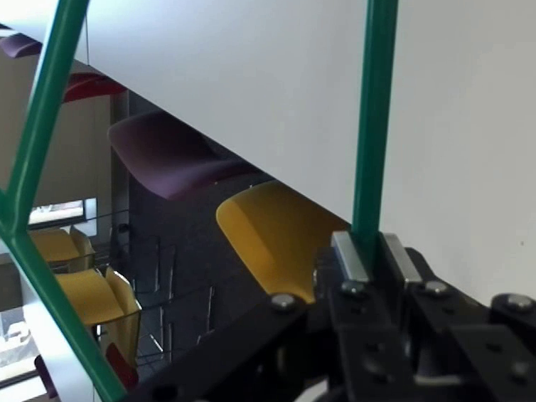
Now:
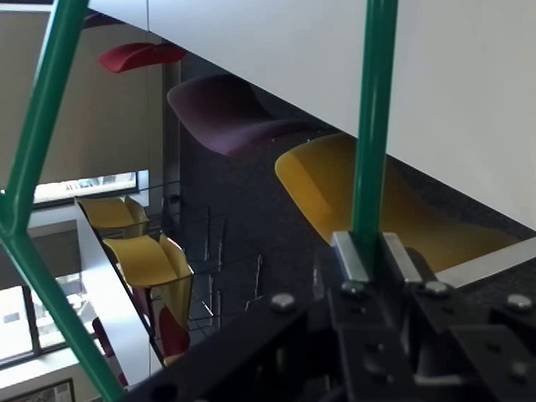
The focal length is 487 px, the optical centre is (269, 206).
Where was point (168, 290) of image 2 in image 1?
[114, 327]
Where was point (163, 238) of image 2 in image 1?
[109, 272]
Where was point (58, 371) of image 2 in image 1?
out of view
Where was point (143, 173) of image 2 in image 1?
[91, 201]
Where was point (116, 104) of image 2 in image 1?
[62, 131]
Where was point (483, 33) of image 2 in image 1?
[415, 95]
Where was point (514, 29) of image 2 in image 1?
[445, 95]
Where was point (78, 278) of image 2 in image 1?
[19, 313]
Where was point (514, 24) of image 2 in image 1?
[445, 90]
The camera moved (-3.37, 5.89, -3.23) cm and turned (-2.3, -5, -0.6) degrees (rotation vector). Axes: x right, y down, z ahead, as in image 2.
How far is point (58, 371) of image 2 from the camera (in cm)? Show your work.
Match in image 1: out of view, so can't triangulate
Estimated depth ~ 395.7 cm
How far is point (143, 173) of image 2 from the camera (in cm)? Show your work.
Match in image 1: (91, 201)
Lens distortion: small
With the camera's turn undone = (91, 201) rotated by (2.3, 5, 0.6) degrees = (138, 180)
Disparity in y = 180 - 173 = 7 px, too small to triangulate
Estimated depth ~ 361.2 cm
